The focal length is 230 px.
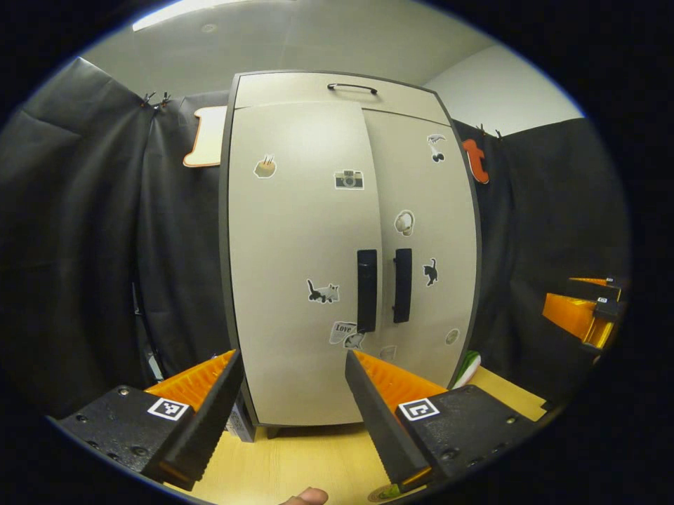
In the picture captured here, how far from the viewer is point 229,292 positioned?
0.318 m

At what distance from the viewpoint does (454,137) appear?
409mm

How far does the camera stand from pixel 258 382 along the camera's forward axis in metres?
0.326

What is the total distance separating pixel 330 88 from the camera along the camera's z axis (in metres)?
0.353

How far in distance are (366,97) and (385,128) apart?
102 millimetres

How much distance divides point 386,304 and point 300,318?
0.482 ft

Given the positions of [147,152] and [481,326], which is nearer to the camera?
[147,152]

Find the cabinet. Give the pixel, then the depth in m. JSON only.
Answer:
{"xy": [339, 245], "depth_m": 0.345}

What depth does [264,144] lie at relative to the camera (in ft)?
1.050

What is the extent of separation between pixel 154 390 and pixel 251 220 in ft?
0.964

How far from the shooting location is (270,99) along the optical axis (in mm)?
330

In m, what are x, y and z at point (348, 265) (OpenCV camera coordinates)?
(0.018, 0.023, 0.348)

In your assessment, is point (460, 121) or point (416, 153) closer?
point (416, 153)

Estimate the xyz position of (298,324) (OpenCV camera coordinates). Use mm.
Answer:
(-58, 129, 334)

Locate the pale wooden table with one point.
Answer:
[297, 456]

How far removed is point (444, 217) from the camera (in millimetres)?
393

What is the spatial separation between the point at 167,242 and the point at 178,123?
52.4 centimetres

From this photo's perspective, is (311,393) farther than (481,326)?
No

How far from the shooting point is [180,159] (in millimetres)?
572
